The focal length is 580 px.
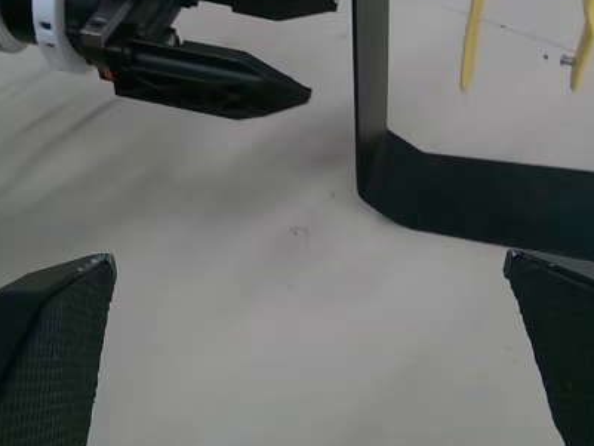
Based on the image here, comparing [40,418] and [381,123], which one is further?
[381,123]

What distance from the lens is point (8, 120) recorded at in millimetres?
405

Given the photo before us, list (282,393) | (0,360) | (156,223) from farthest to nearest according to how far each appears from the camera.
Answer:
(156,223)
(282,393)
(0,360)

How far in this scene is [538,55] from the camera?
0.368m

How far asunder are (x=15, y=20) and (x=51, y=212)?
12.5 cm

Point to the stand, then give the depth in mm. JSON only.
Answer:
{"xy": [371, 34], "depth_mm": 245}

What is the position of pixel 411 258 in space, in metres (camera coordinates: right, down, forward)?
(0.054, 0.017, 0.285)

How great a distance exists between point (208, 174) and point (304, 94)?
119 mm

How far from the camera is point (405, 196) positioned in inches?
12.14

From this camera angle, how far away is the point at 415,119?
0.345 m

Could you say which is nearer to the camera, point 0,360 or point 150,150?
point 0,360

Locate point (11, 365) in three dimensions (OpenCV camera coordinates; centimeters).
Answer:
(-3.1, 1.5, 6.2)

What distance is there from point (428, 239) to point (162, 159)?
6.50 inches

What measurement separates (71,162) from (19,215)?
0.048 m

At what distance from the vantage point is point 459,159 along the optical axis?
31.9cm

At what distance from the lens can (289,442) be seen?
0.774 feet

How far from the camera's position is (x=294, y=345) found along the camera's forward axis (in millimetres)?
263

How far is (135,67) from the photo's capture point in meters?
0.228
